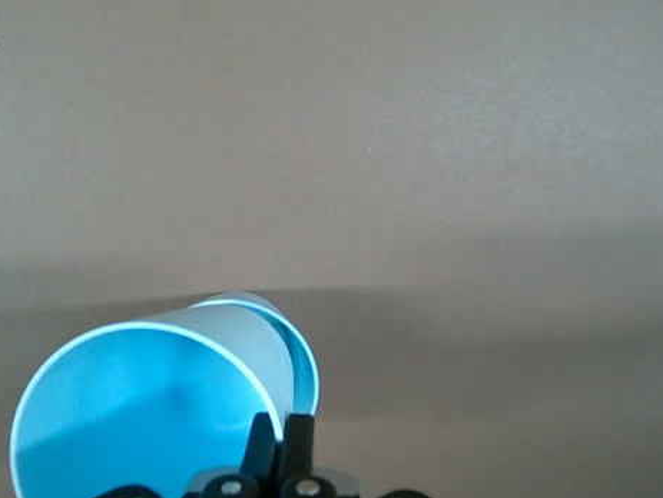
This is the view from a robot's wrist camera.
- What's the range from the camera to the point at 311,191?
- 30.4cm or so.
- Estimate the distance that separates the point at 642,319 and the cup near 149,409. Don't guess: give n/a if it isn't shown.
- Somewhere around 28.3cm.
